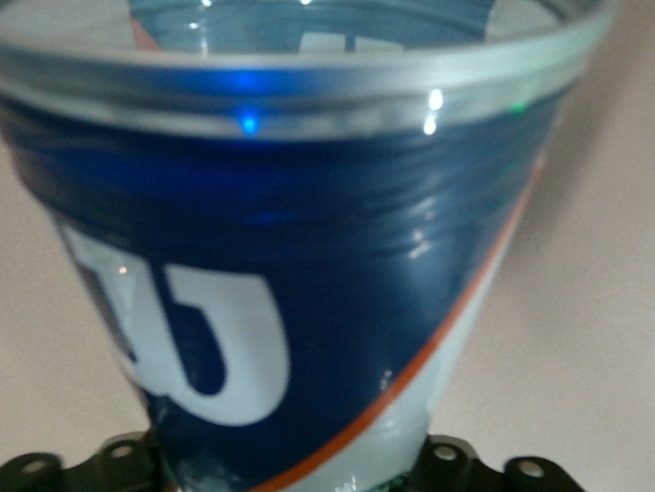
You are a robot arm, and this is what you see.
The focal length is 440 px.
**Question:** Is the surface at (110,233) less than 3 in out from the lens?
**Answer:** No

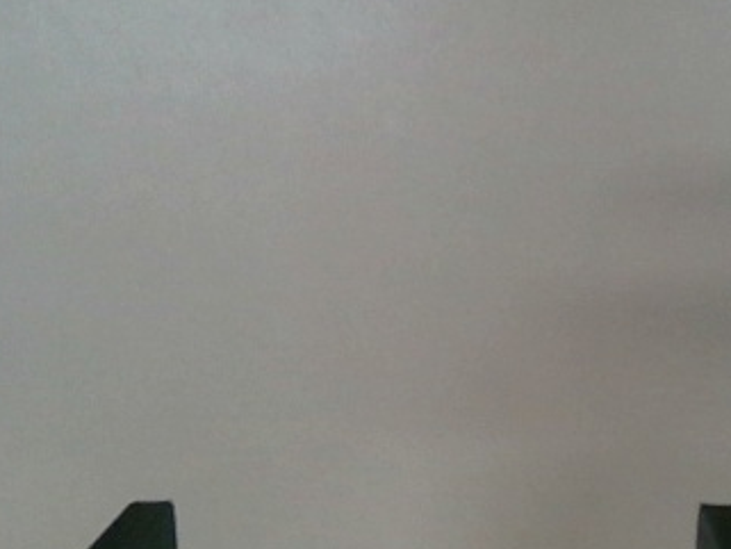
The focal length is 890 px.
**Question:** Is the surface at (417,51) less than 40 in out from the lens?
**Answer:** Yes

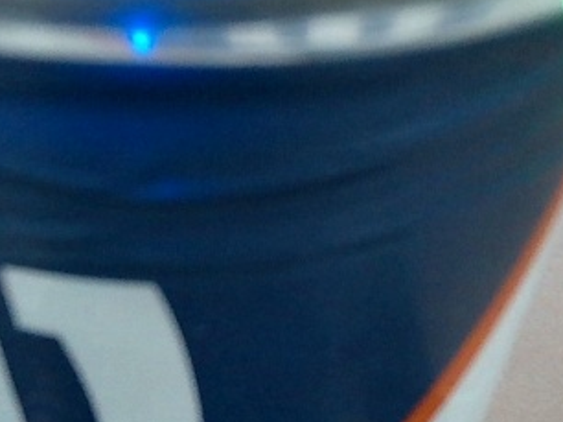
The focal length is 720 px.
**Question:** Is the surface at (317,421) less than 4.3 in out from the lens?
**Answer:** Yes

